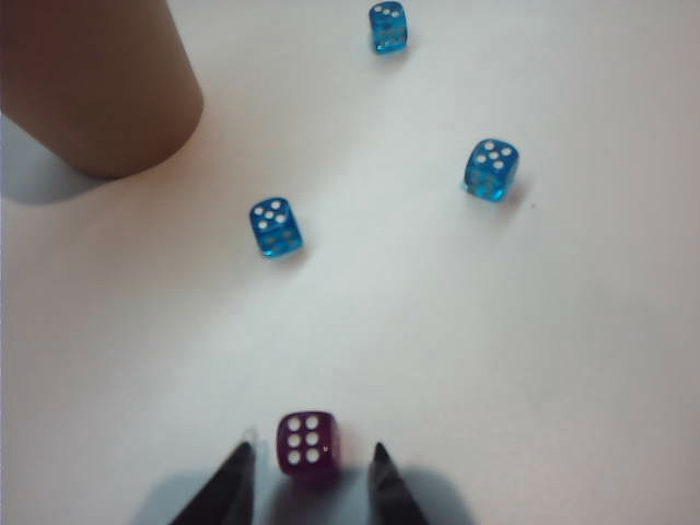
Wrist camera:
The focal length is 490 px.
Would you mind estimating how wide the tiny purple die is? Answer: 1.3 cm.
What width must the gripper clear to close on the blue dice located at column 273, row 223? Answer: 1.2 cm.
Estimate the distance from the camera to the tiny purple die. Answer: 10.5 cm.
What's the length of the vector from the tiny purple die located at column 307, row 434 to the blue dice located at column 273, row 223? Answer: 5.5 cm.
